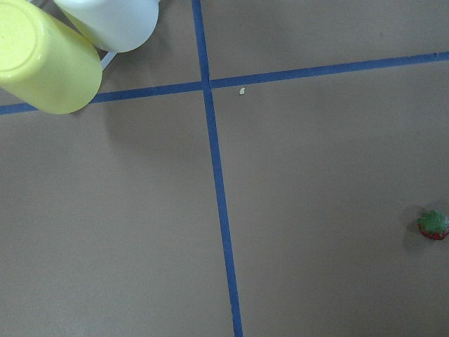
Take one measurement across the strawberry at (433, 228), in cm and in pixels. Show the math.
True span ≈ 3.0 cm
Opposite edges: (433, 210), (433, 239)
Span in pixels = 239 - 210 = 29 px
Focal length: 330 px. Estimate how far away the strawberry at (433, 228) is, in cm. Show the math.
Distance from the camera = focal length × true span / span in pixels = 330 × 3.0 / 29 = 34.1 cm
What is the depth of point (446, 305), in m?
0.38
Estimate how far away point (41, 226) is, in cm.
36.3
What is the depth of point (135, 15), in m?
0.25
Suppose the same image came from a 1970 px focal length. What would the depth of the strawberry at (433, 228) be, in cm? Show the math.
Distance from the camera = focal length × true span / span in pixels = 1970 × 3.0 / 29 = 203.8 cm
